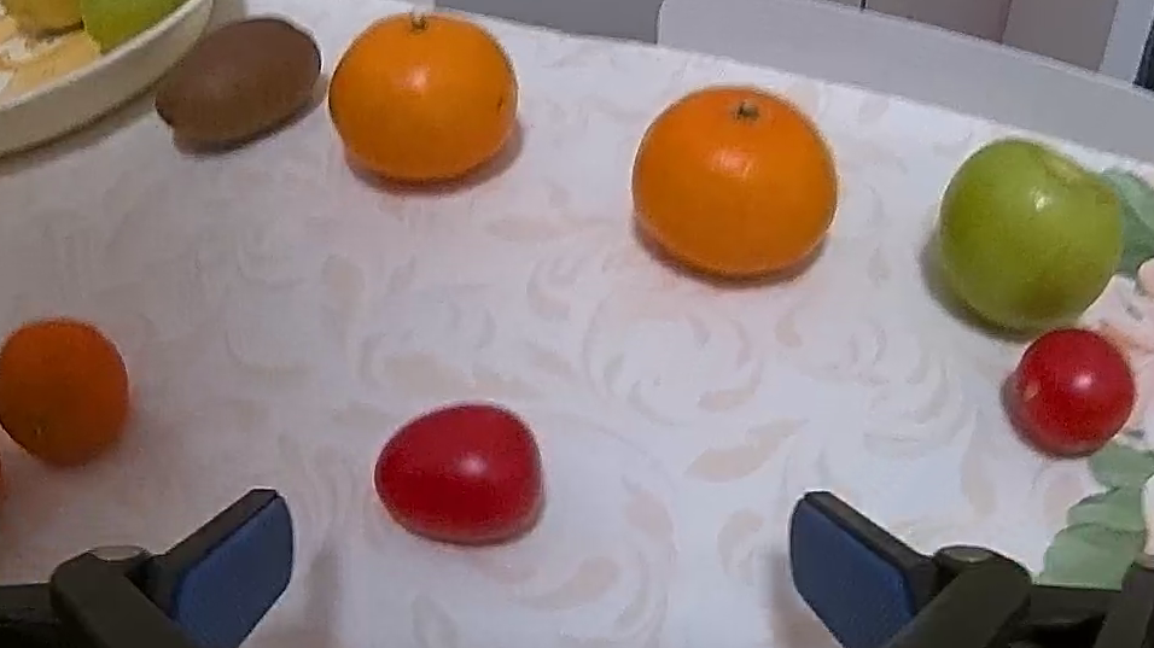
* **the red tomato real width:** 1.4 in
